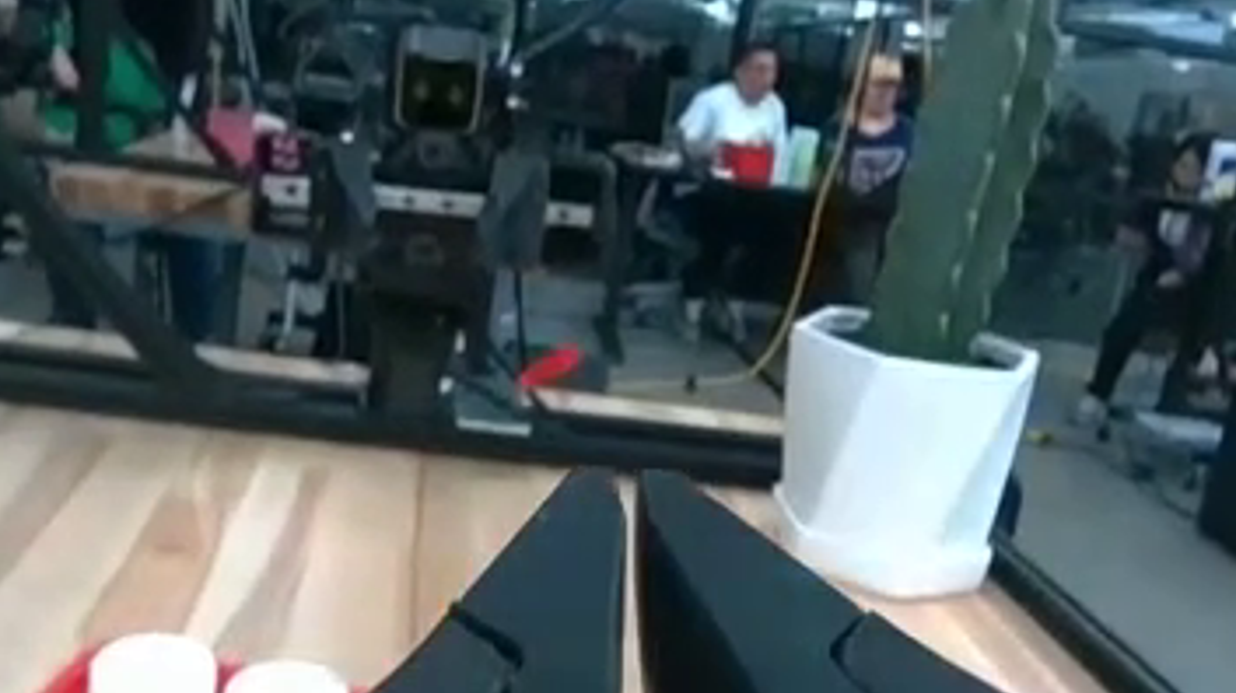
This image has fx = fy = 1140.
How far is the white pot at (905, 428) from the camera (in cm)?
64.1
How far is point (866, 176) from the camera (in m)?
4.03
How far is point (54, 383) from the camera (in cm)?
73.8
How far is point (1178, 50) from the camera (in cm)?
461.6
